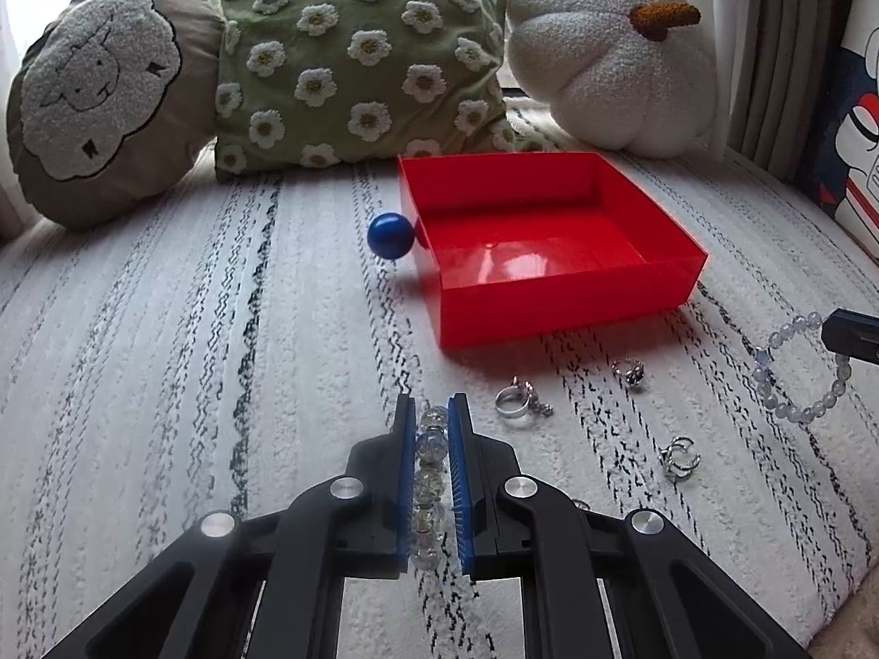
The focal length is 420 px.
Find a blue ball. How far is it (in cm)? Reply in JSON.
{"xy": [391, 235], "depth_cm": 28.3}
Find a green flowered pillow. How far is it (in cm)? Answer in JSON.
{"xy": [356, 55], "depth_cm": 38.7}
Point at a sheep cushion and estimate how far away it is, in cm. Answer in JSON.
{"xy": [99, 97], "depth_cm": 32.7}
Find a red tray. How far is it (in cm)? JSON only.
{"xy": [567, 297], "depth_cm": 24.2}
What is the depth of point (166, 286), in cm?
31.2
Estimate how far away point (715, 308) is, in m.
0.28
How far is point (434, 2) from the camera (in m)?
0.39
